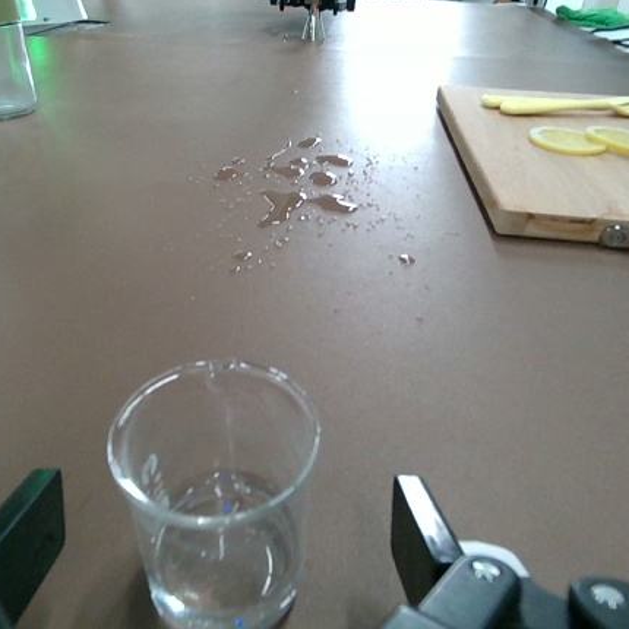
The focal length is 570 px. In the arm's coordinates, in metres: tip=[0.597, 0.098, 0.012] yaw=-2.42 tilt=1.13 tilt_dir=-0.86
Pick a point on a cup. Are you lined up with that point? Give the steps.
Cup: pixel (212, 446)
Spot straight below the gripper: (234, 526)
Error right in the picture ≈ -0.008 m
Error up in the picture ≈ 0.024 m
Picture right, in the arm's axes = (cos(yaw), sin(yaw)) = (cos(-2.42), sin(-2.42)) = (-0.751, -0.661)
Picture up, in the arm's axes = (-sin(yaw), cos(yaw)) = (0.661, -0.751)
Move = error right × picture right + error up × picture up = -0.008 × (-0.751, -0.661) + 0.024 × (0.661, -0.751) = (0.022, -0.013) m
Goal = tip + move = (0.597, 0.098) + (0.022, -0.013) = (0.619, 0.085) m
Length of the move = √(0.022² + (-0.013)²) = 0.026 m
Lined up (within 0.02 m)? 0.026 ≥ 0.02, so no
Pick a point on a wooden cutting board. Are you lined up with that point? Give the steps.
Wooden cutting board: pixel (544, 193)
Spot straight below the gripper: (234, 526)
Error right in the picture ≈ 0.190 m
Error up in the picture ≈ 0.222 m
Picture right, in the arm's axes = (cos(yaw), sin(yaw)) = (cos(-2.42), sin(-2.42)) = (-0.751, -0.661)
Picture up, in the arm's axes = (-sin(yaw), cos(yaw)) = (0.661, -0.751)
Move = error right × picture right + error up × picture up = 0.190 × (-0.751, -0.661) + 0.222 × (0.661, -0.751) = (0.004, -0.292) m
Goal = tip + move = (0.597, 0.098) + (0.004, -0.292) = (0.601, -0.194) m
Length of the move = √(0.004² + (-0.292)²) = 0.292 m
Lined up (within 0.02 m)? 0.292 ≥ 0.02, so no
